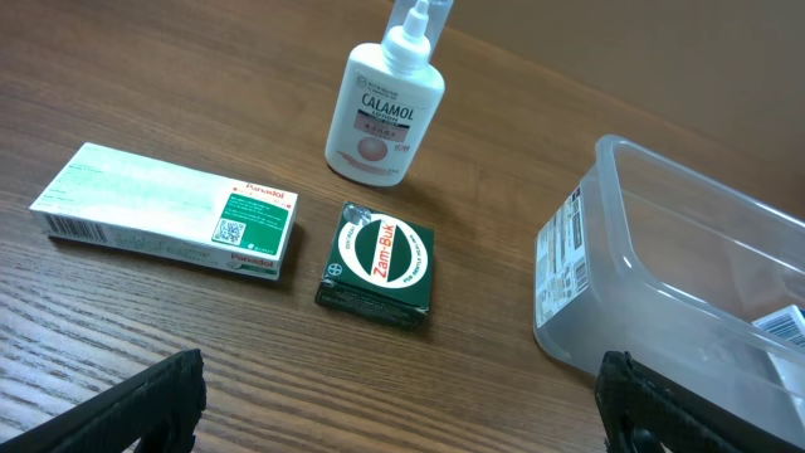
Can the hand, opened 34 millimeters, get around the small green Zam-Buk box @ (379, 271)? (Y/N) N
